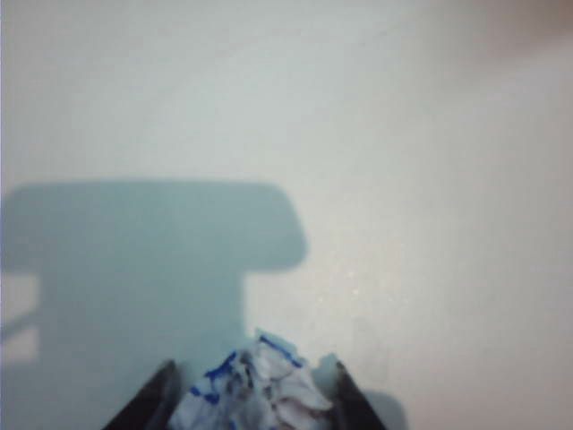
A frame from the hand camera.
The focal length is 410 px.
distance from the spot at pixel (29, 159) to the spot at pixel (261, 40)? Measure in inches.
Answer:
approximately 2.9 in
Give me the depth of the spot at pixel (261, 40). Measure in inches.
Answer:
approximately 4.7 in
From the camera, how far is the spot at pixel (29, 159)? Measure in inches.
Answer:
approximately 4.4 in
Please give distance of the spot at pixel (447, 249) from the spot at pixel (391, 149). Measure in inches.
Answer:
approximately 1.3 in
How far away does the spot at pixel (447, 249) sit from the point where this was shot? Measure in inches.
Answer:
approximately 4.5 in
Let me know the depth of the spot at pixel (426, 132). Measure in inches.
Answer:
approximately 4.6 in
2 in — is the spot at pixel (391, 149) closer than that to the camera? Answer yes or no.
Answer:
no
camera to the spot at pixel (543, 63) distance pls
Measure in inches.
Answer:
approximately 4.8 in
